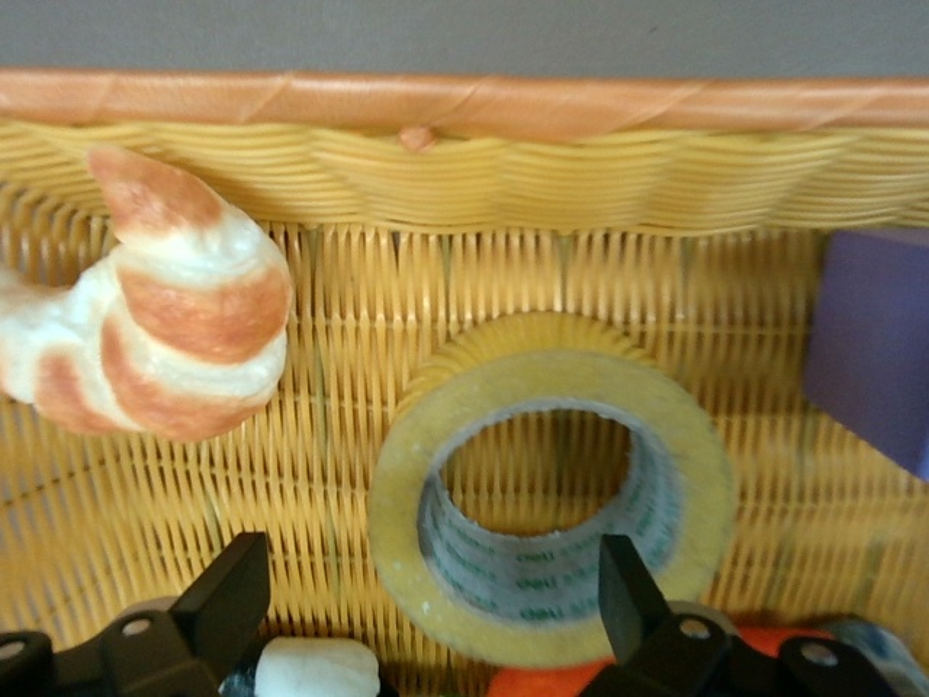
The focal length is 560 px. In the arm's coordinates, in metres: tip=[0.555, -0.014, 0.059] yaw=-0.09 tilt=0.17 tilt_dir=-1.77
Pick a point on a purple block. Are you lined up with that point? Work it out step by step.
Purple block: at (865, 373)
Going straight down, the gripper lands at: (439, 519)
Offset right in the picture ≈ 0.133 m
Offset up in the picture ≈ 0.051 m
Picture right, in the arm's axes = (cos(yaw), sin(yaw)) = (cos(-0.09), sin(-0.09)) = (0.996, -0.090)
Picture up, in the arm's axes = (-sin(yaw), cos(yaw)) = (0.090, 0.996)
Move = offset right · picture right + offset up · picture up = 0.133 · (0.996, -0.090) + 0.051 · (0.090, 0.996) = (0.137, 0.039) m
New position = tip + move = (0.555, -0.014) + (0.137, 0.039) = (0.692, 0.025) m
Distance to move = √(0.137² + 0.039²) = 0.142 m
Lined up (within 0.02 m)? 0.142 ≥ 0.02, so no
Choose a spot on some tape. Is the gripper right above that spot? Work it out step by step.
Tape: at (504, 598)
Going straight down, the gripper lands at: (439, 519)
Offset right in the picture ≈ 0.022 m
Offset up in the picture ≈ -0.030 m
Picture right, in the arm's axes = (cos(yaw), sin(yaw)) = (cos(-0.09), sin(-0.09)) = (0.996, -0.090)
Picture up, in the arm's axes = (-sin(yaw), cos(yaw)) = (0.090, 0.996)
Move = offset right · picture right + offset up · picture up = 0.022 · (0.996, -0.090) + (-0.030) · (0.090, 0.996) = (0.019, -0.032) m
New position = tip + move = (0.555, -0.014) + (0.019, -0.032) = (0.574, -0.046) m
Distance to move = √(0.019² + (-0.032)²) = 0.037 m
Lined up (within 0.02 m)? 0.037 ≥ 0.02, so no
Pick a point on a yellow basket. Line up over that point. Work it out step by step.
Yellow basket: at (433, 206)
Going straight down, the gripper lands at: (439, 519)
Offset right in the picture ≈ 0.001 m
Offset up in the picture ≈ 0.102 m
Picture right, in the arm's axes = (cos(yaw), sin(yaw)) = (cos(-0.09), sin(-0.09)) = (0.996, -0.090)
Picture up, in the arm's axes = (-sin(yaw), cos(yaw)) = (0.090, 0.996)
Move = offset right · picture right + offset up · picture up = 0.001 · (0.996, -0.090) + 0.102 · (0.090, 0.996) = (0.010, 0.102) m
New position = tip + move = (0.555, -0.014) + (0.010, 0.102) = (0.565, 0.088) m
Distance to move = √(0.010² + 0.102²) = 0.102 m
Lined up already (within 0.02 m)? 0.102 ≥ 0.02, so no
